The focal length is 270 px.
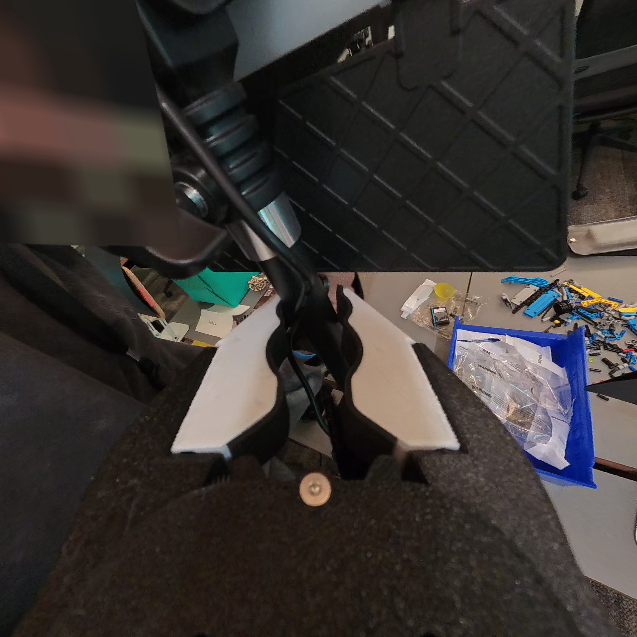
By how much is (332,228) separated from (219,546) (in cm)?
10.3

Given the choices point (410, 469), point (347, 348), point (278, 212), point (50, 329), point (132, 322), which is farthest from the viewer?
point (132, 322)

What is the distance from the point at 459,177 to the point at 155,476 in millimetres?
114

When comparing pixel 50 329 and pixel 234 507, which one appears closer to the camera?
pixel 234 507

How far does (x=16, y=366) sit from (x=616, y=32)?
2.273m

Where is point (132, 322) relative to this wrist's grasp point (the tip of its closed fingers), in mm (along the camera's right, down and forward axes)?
(-212, 20, 153)

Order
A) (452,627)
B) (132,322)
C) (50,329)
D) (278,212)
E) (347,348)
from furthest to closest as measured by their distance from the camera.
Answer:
(132,322)
(50,329)
(347,348)
(278,212)
(452,627)

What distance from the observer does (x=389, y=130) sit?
0.082m

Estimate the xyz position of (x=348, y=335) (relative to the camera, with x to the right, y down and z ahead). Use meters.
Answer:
(0.012, 0.007, 0.105)

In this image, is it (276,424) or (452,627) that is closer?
(452,627)

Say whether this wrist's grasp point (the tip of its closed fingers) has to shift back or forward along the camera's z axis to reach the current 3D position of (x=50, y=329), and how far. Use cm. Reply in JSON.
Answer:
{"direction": "forward", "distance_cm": 8.4}

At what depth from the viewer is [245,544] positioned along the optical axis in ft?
0.146

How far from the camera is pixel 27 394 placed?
194mm

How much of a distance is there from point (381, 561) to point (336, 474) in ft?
3.506

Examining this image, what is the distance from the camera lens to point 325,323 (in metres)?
0.124

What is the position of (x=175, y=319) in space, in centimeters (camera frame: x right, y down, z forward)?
(-67.6, 0.5, 126.0)

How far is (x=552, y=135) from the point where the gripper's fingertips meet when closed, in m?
0.108

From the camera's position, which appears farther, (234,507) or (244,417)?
(244,417)

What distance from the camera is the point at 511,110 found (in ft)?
0.229

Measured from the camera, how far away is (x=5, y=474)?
0.164m

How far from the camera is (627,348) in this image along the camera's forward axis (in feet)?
1.749

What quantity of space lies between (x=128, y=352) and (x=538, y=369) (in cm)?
66.8

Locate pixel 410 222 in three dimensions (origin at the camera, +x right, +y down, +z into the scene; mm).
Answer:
(34, -35, 98)

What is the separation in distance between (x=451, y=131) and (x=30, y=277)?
315 millimetres

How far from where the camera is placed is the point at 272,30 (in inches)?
2.63

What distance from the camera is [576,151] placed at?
1838 millimetres

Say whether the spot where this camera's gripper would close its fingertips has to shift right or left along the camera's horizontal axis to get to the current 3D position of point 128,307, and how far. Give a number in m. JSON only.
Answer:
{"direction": "left", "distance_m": 0.228}
